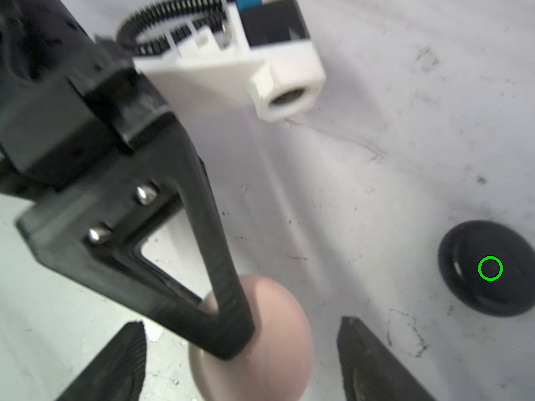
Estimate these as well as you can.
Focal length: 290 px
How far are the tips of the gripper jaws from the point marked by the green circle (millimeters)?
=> 152mm.
